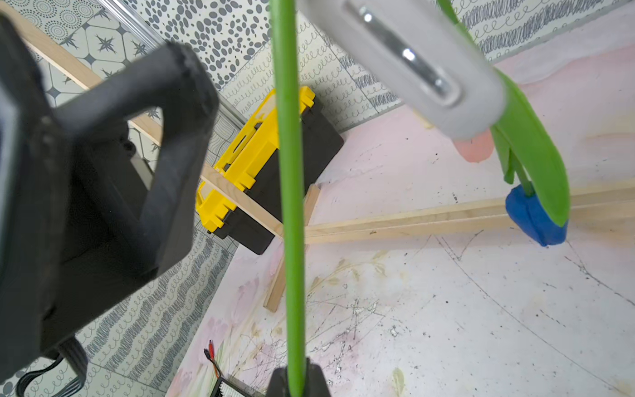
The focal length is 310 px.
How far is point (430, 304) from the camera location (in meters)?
0.365

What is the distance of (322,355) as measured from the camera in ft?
1.396

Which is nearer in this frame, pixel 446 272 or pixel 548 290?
pixel 548 290

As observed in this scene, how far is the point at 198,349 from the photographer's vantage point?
2.158 feet

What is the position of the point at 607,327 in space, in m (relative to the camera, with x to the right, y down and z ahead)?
(0.228, 0.096, 0.259)

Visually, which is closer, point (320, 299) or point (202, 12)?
point (320, 299)

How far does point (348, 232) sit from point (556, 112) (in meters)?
0.301

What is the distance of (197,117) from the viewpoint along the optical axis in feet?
0.233

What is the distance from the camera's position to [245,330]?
0.578 meters

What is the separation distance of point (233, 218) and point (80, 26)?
0.569m

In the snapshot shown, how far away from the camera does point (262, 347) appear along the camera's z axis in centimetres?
51.8

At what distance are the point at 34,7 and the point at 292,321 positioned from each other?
0.929 meters

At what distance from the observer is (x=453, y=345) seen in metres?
0.322

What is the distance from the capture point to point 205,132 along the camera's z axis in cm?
7.3

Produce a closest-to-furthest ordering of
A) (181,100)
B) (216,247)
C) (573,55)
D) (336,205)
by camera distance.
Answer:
(181,100), (573,55), (336,205), (216,247)

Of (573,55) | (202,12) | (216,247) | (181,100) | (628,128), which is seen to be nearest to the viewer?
(181,100)

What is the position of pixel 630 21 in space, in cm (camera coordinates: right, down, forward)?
(37.9, -20.0, 41.1)

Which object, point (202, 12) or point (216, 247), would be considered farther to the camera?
point (216, 247)

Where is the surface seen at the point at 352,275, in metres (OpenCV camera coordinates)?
(0.052, 0.112, 0.476)

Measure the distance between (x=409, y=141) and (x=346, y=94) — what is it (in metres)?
0.231

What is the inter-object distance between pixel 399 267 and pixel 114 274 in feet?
1.236

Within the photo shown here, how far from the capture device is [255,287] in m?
0.642
